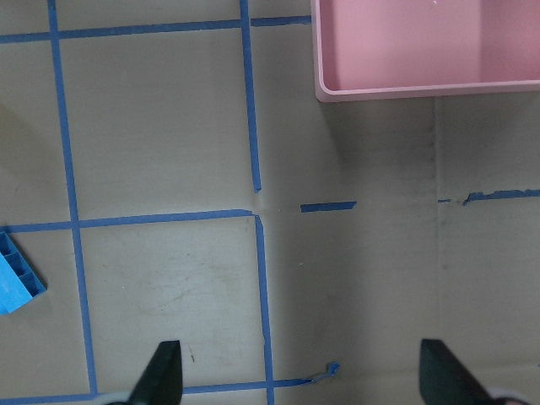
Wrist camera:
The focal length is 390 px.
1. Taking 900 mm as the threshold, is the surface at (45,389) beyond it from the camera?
no
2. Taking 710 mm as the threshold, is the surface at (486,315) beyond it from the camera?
no
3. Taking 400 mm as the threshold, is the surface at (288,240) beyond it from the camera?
yes
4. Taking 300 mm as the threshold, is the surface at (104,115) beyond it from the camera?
yes
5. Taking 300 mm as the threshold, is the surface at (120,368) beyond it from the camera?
yes
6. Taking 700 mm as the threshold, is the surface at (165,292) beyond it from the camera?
no
